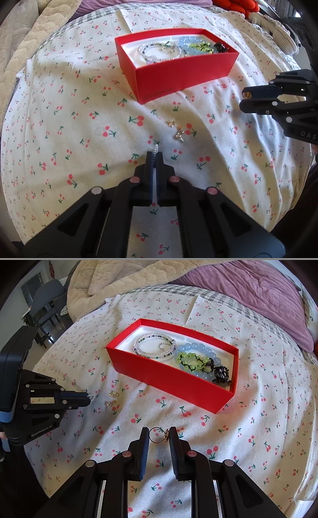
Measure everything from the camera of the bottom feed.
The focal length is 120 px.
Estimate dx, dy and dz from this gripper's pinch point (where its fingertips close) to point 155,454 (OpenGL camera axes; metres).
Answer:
(-0.007, -0.032, -0.013)

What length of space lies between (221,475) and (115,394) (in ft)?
0.567

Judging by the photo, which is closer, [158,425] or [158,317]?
[158,425]

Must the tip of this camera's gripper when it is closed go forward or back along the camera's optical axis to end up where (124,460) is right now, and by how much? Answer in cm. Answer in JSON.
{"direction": "back", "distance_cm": 5.8}

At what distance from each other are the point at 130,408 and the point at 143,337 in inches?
4.66

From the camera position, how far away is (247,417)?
0.142 metres

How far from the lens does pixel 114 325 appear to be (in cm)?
26.0

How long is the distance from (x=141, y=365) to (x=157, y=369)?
0.024 m

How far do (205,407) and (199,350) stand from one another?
0.278ft

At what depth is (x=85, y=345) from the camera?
247 millimetres

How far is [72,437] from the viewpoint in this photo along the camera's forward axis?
152 millimetres

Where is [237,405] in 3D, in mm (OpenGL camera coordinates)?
(117, -10, -157)

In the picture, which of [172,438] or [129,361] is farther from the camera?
[129,361]

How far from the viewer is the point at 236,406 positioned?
6.21 inches

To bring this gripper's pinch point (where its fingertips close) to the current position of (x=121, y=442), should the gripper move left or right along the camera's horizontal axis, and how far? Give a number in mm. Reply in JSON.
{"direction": "left", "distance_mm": 53}

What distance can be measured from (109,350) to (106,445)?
13.3 cm

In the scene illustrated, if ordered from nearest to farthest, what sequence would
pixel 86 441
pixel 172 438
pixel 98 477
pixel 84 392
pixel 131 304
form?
pixel 98 477
pixel 172 438
pixel 86 441
pixel 84 392
pixel 131 304

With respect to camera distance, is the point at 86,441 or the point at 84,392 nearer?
the point at 86,441

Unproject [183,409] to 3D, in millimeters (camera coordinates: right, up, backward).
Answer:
(33, -13, -164)

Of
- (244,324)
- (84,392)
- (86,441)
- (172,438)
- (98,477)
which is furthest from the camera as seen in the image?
(244,324)

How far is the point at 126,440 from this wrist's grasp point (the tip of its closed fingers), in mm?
54

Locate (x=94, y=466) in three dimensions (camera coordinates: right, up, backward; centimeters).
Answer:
(-4.2, -4.3, -6.2)

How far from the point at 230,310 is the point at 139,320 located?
26.0cm

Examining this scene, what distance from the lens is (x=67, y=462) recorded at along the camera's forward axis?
0.133m

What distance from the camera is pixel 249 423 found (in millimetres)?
143

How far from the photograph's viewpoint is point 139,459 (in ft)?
0.246

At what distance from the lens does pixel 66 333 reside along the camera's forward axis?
0.329 metres
